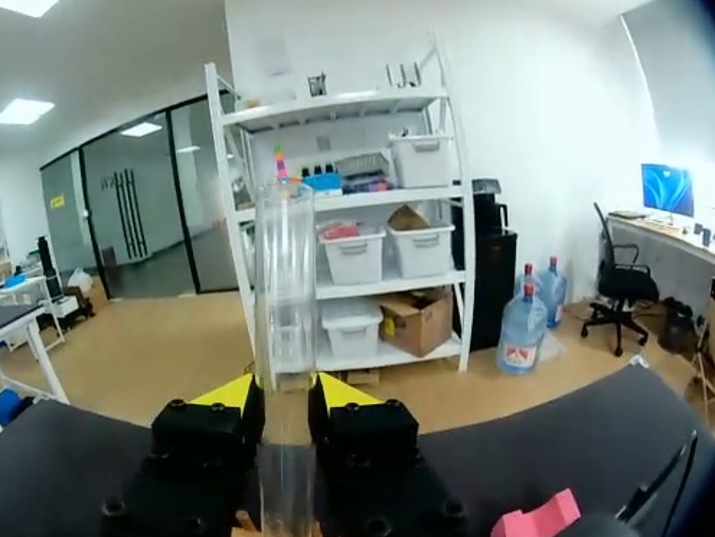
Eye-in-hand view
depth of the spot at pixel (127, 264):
3.1 m.
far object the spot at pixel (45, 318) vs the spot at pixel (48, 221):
The spot at pixel (48, 221).
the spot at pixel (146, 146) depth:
2.7 m.
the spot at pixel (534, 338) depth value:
1.4 m.
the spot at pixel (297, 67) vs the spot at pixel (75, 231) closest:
The spot at pixel (297, 67).
